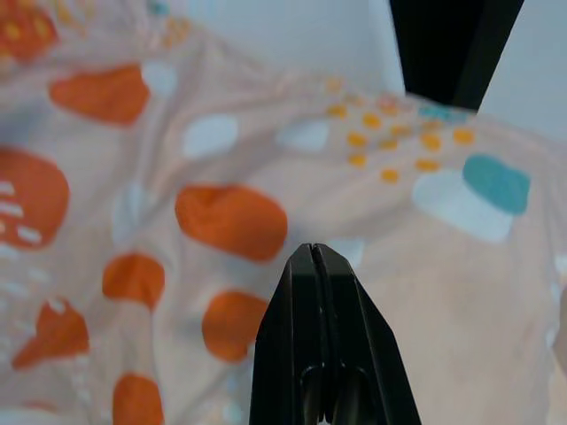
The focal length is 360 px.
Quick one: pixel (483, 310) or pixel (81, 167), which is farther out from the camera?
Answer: pixel (81, 167)
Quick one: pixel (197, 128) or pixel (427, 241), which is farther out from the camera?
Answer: pixel (197, 128)
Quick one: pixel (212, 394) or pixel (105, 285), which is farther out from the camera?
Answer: pixel (105, 285)
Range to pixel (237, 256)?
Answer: roughly 184 millimeters
